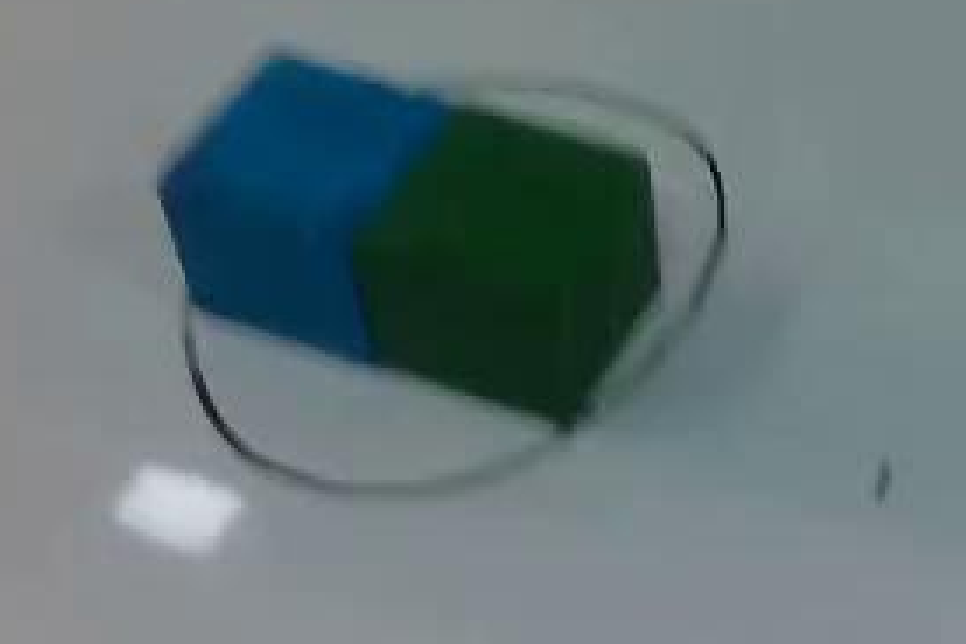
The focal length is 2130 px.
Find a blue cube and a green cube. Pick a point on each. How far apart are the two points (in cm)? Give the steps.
Blue cube: at (267, 197), depth ≈ 46.2 cm
Green cube: at (509, 260), depth ≈ 45.0 cm
Offset in the image plane ≈ 5.5 cm
Depth offset = 46.2 − 45.0 = 1.2 cm
Total distance = √(offset in the image plane² + depth offset²) = √(5.5² + 1.2²) = 5.6 cm
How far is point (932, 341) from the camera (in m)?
0.499
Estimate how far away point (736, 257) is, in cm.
51.9
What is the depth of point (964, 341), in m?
0.499
